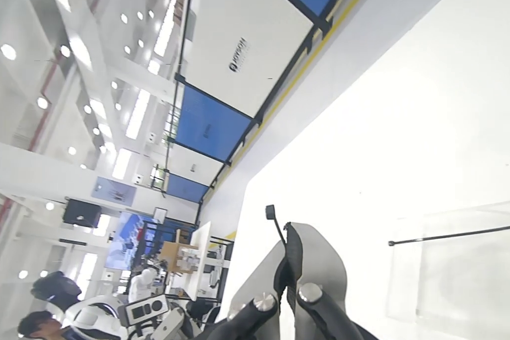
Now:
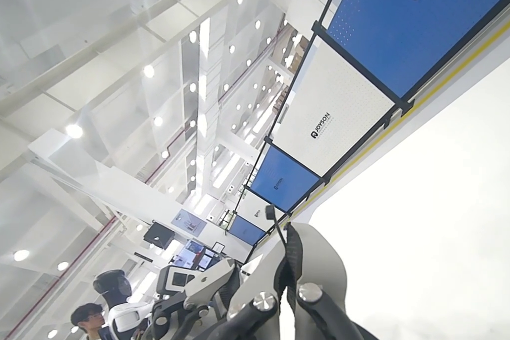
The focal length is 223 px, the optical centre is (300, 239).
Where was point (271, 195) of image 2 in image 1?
[203, 145]
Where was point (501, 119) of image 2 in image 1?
[357, 142]
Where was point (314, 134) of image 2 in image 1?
[233, 67]
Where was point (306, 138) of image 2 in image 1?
[225, 72]
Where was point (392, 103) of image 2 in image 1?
[311, 23]
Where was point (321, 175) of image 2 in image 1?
[252, 116]
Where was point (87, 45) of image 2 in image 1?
out of view
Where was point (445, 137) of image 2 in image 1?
[331, 141]
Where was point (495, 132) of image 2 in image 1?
[354, 153]
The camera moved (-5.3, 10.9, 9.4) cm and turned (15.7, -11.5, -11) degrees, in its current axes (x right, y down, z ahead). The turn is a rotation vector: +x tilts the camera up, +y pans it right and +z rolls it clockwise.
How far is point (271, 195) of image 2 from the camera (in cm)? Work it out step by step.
Match in image 1: (203, 145)
Lens distortion: small
With the camera's turn undone = (203, 145) rotated by (-15.7, 11.5, 11) degrees = (269, 204)
Shift in y = 204 − 195 = 9 px, too small to triangulate
Depth ≈ 387.8 cm
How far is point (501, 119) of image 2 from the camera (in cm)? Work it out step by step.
Match in image 1: (357, 142)
Lens distortion: small
With the camera's turn undone = (357, 142) rotated by (-15.7, 11.5, 11) degrees = (414, 220)
Shift in y = 220 − 119 = 101 px
Pixels from centre = 220 − 239 = -19 px
Depth = (focal length × move down − pixels from centre × move ahead) ÷ shift = (223 × 10.9 − (-19) × 9.4) ÷ 101 = (2430.7 − (-178.6)) ÷ 101 = 2609.3 ÷ 101 = 25.8 cm
